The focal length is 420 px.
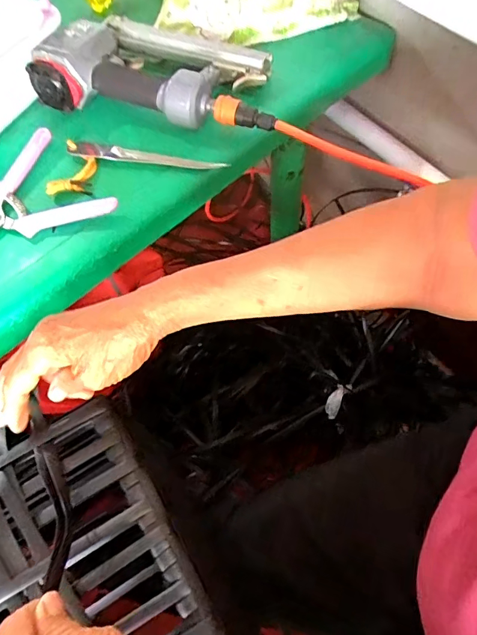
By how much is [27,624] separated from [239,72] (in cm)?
52.0

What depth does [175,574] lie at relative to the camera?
10.96 inches

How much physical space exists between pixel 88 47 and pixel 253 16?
20.8 centimetres

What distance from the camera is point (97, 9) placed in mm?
580

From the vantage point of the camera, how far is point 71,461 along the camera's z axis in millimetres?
313

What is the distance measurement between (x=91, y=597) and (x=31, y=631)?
69 millimetres

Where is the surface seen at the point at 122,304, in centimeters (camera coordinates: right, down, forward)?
(-8.1, -0.9, 29.3)

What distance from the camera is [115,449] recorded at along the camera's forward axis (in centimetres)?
31.4

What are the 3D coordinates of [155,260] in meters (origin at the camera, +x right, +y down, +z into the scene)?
(-0.166, -0.115, 0.846)

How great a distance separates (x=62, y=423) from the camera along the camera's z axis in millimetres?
327

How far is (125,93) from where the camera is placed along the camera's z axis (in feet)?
1.531

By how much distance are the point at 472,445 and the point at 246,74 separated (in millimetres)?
451

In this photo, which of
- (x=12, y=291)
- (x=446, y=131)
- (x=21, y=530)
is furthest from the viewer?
(x=446, y=131)

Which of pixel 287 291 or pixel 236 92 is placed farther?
pixel 236 92

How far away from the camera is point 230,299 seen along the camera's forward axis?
0.296 m

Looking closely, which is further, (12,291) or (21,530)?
(12,291)

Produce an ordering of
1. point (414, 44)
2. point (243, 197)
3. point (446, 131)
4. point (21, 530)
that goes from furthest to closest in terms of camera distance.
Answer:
point (243, 197) → point (446, 131) → point (414, 44) → point (21, 530)

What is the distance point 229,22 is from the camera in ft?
1.742

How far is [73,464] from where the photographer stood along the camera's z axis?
0.312m

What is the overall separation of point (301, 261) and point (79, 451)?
216 mm

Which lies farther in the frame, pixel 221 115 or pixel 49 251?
pixel 221 115

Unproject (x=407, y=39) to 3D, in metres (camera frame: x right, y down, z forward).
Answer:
(0.206, -0.339, 0.513)

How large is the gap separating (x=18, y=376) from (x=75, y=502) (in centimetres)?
9.7
